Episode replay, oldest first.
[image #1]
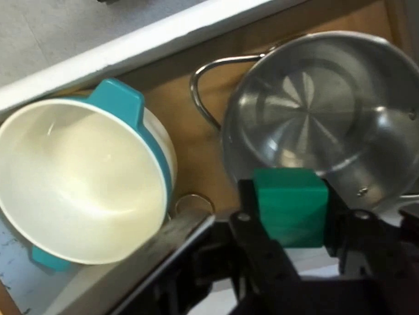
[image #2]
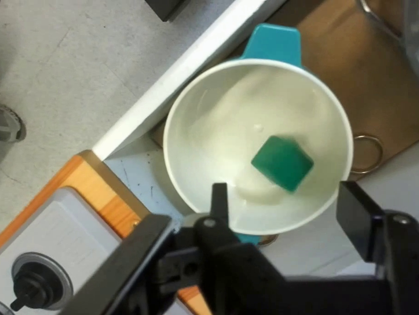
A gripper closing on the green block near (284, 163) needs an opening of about 0.041 metres.
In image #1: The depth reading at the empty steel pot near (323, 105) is 0.233 metres.
